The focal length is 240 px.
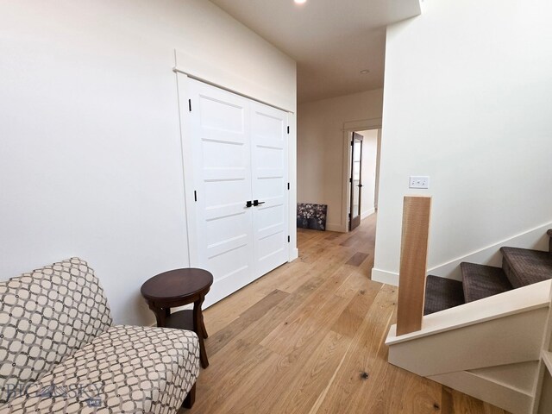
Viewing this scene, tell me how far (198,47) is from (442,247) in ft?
9.54

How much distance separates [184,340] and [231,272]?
1282mm

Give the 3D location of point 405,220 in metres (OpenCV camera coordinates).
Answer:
(0.77, 0.08, 1.42)

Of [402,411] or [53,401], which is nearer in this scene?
[53,401]

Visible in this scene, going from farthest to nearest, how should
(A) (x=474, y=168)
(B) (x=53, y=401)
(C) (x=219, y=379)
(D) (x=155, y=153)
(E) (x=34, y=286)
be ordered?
(A) (x=474, y=168)
(D) (x=155, y=153)
(C) (x=219, y=379)
(E) (x=34, y=286)
(B) (x=53, y=401)

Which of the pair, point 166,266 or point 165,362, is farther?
point 166,266

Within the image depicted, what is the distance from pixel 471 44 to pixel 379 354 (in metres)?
2.66

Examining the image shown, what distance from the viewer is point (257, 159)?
2.68 metres

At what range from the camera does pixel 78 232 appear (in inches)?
56.1

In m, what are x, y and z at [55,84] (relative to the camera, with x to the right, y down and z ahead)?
(-1.20, -0.66, 1.30)

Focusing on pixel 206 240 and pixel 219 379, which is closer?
pixel 219 379

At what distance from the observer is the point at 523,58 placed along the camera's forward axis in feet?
6.34

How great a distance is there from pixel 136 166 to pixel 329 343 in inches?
74.5

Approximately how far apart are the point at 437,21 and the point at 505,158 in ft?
4.49

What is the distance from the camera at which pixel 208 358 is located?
1.66m

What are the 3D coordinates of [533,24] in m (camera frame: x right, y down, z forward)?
(2.02, -1.43, 1.88)

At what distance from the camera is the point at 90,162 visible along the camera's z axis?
144 centimetres

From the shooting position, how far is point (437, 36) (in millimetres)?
2191

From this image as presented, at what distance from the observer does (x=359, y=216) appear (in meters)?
5.71

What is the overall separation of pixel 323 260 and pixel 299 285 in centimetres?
83

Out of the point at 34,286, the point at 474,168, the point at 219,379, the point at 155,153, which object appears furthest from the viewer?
the point at 474,168

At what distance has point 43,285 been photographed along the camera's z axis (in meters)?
1.13

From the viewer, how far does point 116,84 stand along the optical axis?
5.07 feet
